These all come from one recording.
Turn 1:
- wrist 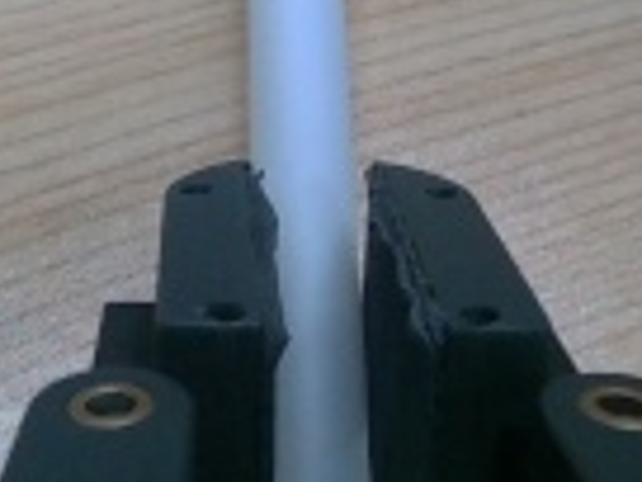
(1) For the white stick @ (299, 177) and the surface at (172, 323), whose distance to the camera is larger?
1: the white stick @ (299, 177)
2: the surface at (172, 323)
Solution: 1
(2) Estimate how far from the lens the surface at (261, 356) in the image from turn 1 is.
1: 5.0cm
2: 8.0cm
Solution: 2
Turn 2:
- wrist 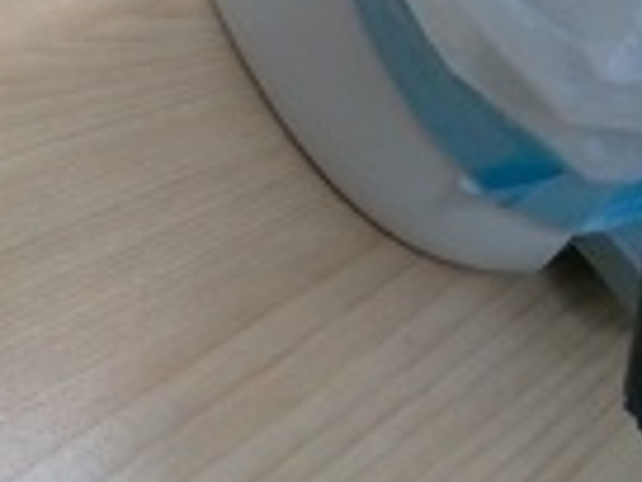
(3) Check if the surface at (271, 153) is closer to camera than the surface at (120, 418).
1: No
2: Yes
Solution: 1
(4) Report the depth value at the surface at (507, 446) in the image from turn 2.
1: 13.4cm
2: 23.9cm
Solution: 2
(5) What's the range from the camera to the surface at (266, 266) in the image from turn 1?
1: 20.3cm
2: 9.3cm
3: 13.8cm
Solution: 2
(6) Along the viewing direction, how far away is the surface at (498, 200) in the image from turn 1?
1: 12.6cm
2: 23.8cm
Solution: 1
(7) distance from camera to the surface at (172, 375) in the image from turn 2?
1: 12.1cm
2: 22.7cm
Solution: 2
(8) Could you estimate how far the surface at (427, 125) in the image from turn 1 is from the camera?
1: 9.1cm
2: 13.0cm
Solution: 2
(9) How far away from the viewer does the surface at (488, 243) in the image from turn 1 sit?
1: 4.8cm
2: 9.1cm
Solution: 2
